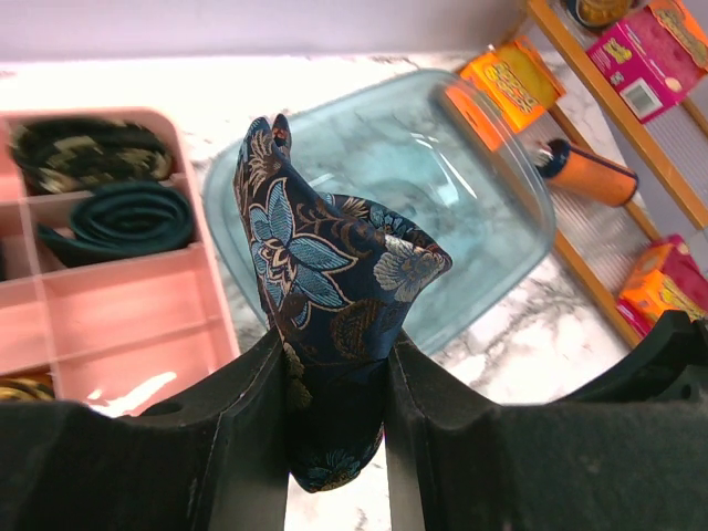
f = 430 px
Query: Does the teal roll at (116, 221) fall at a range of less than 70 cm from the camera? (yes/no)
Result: Yes.
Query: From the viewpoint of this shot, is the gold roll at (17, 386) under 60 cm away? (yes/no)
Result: Yes.
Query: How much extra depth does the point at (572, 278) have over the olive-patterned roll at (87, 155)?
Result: Approximately 23.9 cm.
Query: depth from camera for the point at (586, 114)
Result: Approximately 69.5 cm.
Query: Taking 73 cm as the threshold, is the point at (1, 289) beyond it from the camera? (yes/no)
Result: No.
